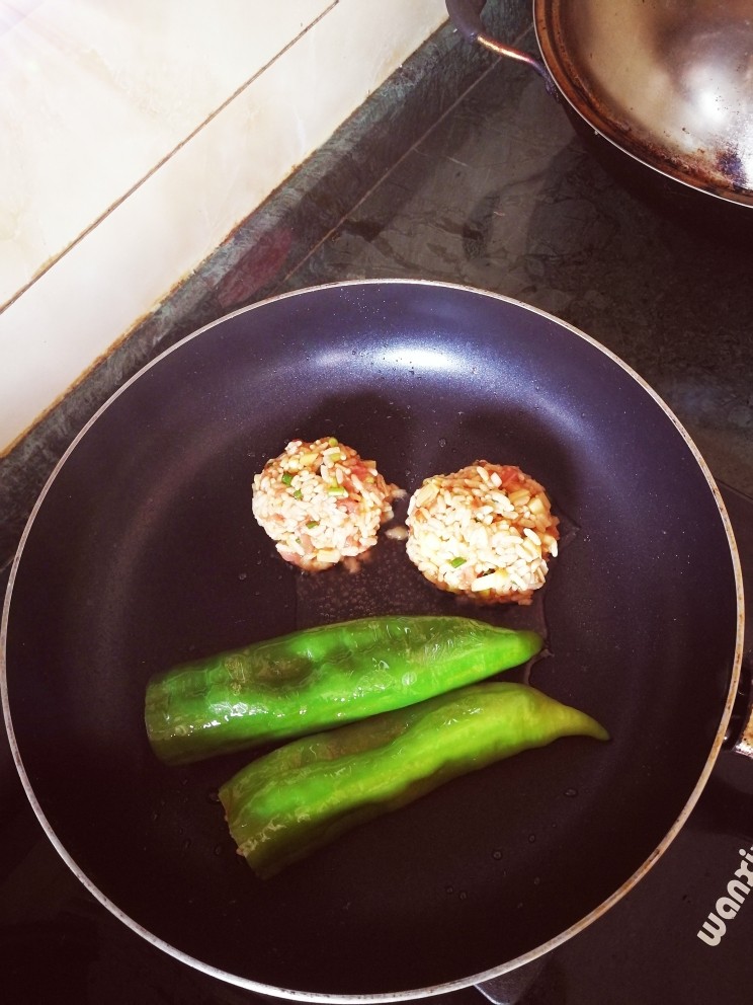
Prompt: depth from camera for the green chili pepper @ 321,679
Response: Roughly 45.7 cm.

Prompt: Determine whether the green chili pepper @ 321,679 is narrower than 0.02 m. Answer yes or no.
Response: no

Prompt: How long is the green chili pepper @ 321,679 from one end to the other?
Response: My estimate is 15.5 cm.

